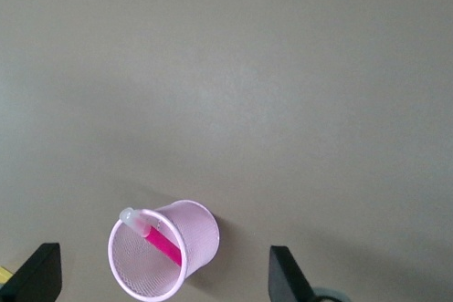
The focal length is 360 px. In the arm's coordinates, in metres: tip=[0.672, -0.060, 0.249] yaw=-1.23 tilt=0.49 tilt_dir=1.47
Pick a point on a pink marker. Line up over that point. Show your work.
Pink marker: pixel (131, 215)
Going straight down, the gripper lands at: (278, 211)
Gap right in the picture: about -0.118 m
Gap up in the picture: about 0.004 m
Picture right, in the arm's axes = (cos(yaw), sin(yaw)) = (cos(-1.23), sin(-1.23)) = (0.334, -0.942)
Picture up, in the arm's axes = (-sin(yaw), cos(yaw)) = (0.942, 0.334)
Move = gap right * picture right + gap up * picture up = -0.118 * (0.334, -0.942) + 0.004 * (0.942, 0.334) = (-0.036, 0.112) m
Goal = tip + move = (0.672, -0.060) + (-0.036, 0.112) = (0.636, 0.052) m
Distance to move = sqrt((-0.036)^2 + 0.112^2) = 0.118 m
Already lined up (within 0.02 m)? 0.118 >= 0.02, so no
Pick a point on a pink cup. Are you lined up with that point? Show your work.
Pink cup: pixel (151, 278)
Going straight down, the gripper lands at: (278, 211)
Gap right in the picture: about -0.128 m
Gap up in the picture: about -0.069 m
Picture right, in the arm's axes = (cos(yaw), sin(yaw)) = (cos(-1.23), sin(-1.23)) = (0.334, -0.942)
Picture up, in the arm's axes = (-sin(yaw), cos(yaw)) = (0.942, 0.334)
Move = gap right * picture right + gap up * picture up = -0.128 * (0.334, -0.942) + (-0.069) * (0.942, 0.334) = (-0.108, 0.098) m
Goal = tip + move = (0.672, -0.060) + (-0.108, 0.098) = (0.564, 0.038) m
Distance to move = sqrt((-0.108)^2 + 0.098^2) = 0.146 m
Lined up (within 0.02 m)? 0.146 >= 0.02, so no
